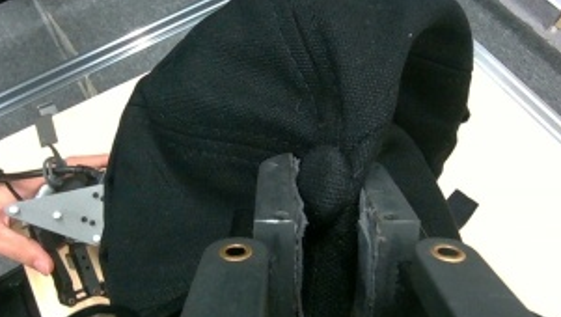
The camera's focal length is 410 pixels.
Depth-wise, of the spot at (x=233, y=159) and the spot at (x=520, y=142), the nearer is the spot at (x=233, y=159).
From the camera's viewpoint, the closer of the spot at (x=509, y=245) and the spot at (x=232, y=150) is the spot at (x=232, y=150).
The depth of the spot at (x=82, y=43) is one hundred thirty-eight centimetres.
